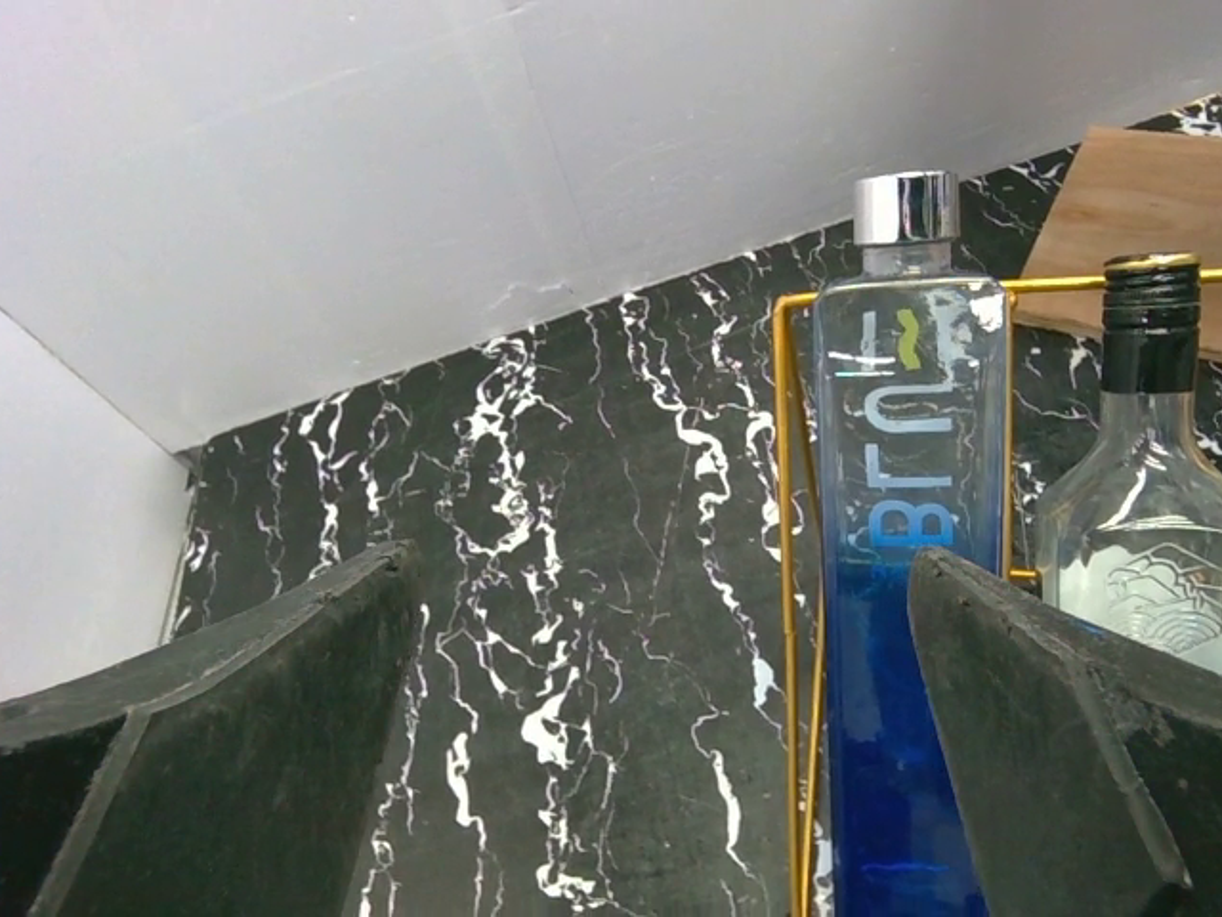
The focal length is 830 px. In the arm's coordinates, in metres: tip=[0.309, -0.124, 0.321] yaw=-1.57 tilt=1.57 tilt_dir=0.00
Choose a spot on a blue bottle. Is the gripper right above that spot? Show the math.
Blue bottle: pixel (911, 323)
Spot straight below the gripper: below the picture
Error right in the picture ≈ 0.067 m
Error up in the picture ≈ 0.125 m
Picture right, in the arm's axes = (cos(yaw), sin(yaw)) = (cos(-1.57), sin(-1.57)) = (0.001, -1.000)
Picture up, in the arm's axes = (-sin(yaw), cos(yaw)) = (1.000, 0.001)
Move = error right * picture right + error up * picture up = 0.067 * (0.001, -1.000) + 0.125 * (1.000, 0.001) = (0.125, -0.067) m
Target = tip + move = (0.309, -0.124) + (0.125, -0.067) = (0.434, -0.191) m
Distance to move = sqrt(0.125^2 + (-0.067)^2) = 0.142 m
Lined up (within 0.02 m)? 0.142 >= 0.02, so no
